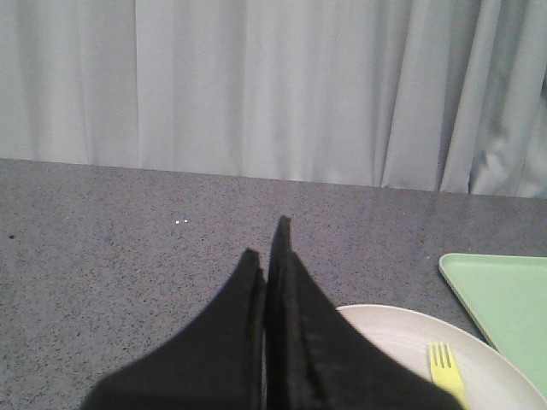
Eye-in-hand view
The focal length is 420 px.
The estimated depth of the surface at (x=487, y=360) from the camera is 14.9 inches.
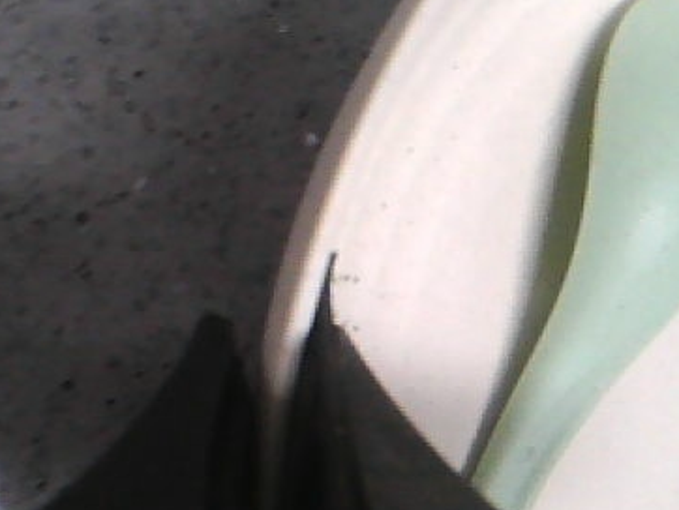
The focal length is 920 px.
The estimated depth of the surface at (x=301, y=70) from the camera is 8.6 inches.
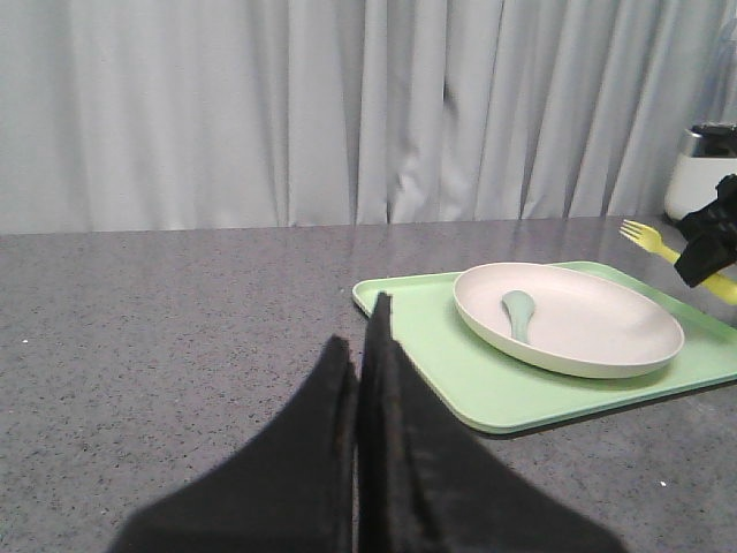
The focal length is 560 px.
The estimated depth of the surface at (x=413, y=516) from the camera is 2.6 inches.
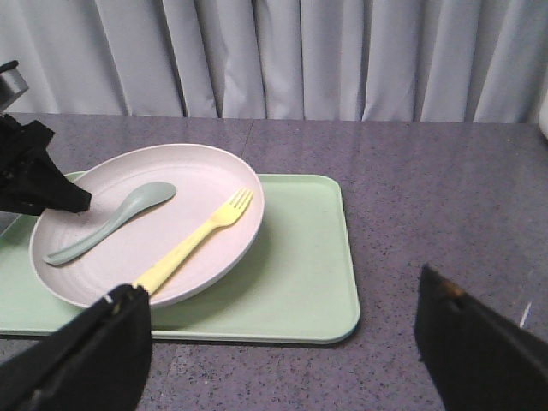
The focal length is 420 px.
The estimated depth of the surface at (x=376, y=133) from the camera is 28.2 inches.
